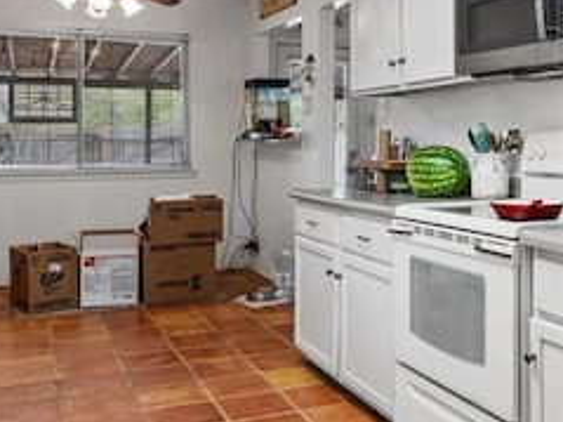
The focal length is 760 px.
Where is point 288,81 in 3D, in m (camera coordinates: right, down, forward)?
(0.07, -1.02, 5.88)

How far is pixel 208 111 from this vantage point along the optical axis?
6.39 m

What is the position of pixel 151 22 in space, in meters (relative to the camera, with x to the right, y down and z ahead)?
(-1.02, -1.53, 6.18)

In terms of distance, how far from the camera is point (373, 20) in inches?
152

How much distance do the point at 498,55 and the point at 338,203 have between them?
3.45 feet

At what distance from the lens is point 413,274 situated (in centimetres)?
266

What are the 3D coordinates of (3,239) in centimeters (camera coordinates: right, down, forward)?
(-202, 18, 598)

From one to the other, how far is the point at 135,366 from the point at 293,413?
3.52ft

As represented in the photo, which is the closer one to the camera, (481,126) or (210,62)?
(481,126)

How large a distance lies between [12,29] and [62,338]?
2.58m

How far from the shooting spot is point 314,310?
12.5 ft

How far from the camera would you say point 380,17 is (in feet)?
12.4

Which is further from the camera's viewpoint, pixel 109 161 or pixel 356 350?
pixel 109 161

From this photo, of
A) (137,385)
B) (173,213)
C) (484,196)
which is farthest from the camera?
(173,213)

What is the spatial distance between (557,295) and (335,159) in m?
3.27

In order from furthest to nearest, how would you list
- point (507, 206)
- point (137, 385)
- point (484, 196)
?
point (137, 385), point (484, 196), point (507, 206)

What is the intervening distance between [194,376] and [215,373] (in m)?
0.10

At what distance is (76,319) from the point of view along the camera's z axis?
16.7 ft

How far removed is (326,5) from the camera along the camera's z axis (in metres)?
4.91

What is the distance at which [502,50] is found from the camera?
2657 mm

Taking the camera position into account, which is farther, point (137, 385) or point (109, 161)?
point (109, 161)

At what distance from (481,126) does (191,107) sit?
3.59 metres

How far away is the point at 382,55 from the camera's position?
12.3 ft
